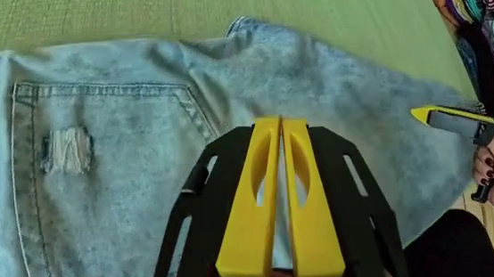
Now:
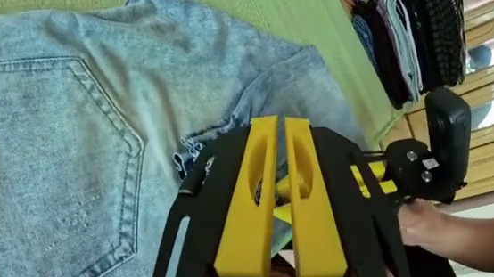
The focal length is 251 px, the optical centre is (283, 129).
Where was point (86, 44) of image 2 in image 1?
[191, 73]
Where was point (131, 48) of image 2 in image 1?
[233, 79]
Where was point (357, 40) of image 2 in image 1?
[461, 65]
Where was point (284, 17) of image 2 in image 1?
[386, 42]
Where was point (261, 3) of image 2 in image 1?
[363, 27]
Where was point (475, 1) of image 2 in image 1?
out of view
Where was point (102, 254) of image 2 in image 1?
hidden
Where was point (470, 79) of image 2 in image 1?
out of view
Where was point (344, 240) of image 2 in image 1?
on the gripper
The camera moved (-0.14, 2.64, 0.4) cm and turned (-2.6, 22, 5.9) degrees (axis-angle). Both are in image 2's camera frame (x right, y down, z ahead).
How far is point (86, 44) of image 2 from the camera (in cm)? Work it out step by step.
Same point in image 1: (191, 73)
Lens distortion: too large to triangulate
Depth: about 18.2 cm
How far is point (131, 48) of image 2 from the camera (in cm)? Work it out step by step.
Same point in image 1: (233, 79)
Lens distortion: too large to triangulate
Depth: about 22.5 cm
